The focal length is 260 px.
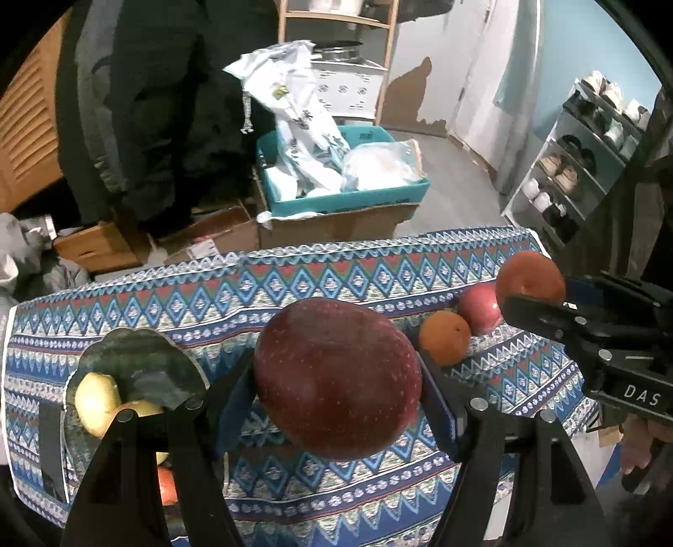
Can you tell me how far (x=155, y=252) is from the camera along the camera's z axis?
0.73 metres

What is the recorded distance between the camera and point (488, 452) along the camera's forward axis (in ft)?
0.16

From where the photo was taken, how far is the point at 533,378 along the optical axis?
29.1cm

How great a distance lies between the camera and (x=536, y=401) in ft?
0.87

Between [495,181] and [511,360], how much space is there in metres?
1.41

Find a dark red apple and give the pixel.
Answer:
[336,378]

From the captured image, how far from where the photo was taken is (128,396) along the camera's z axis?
0.22 meters

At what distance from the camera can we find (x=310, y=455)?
8.23 inches

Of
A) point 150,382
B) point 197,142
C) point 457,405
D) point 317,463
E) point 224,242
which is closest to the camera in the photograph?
point 457,405

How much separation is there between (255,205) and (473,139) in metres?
1.59

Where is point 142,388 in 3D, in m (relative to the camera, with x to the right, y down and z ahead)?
(-0.229, 0.124, 0.226)

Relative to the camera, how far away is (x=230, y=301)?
286mm

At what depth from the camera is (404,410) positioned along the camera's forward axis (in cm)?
7.9

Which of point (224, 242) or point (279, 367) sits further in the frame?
point (224, 242)

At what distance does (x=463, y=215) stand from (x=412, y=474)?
1117mm

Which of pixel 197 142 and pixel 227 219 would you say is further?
pixel 227 219

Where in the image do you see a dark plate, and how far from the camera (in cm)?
[139, 366], 23.3 cm

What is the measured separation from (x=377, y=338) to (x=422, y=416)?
23.2cm

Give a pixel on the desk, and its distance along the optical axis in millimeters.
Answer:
(294, 286), 311 millimeters

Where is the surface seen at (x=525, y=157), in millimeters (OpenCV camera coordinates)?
(1052, -696, 1005)
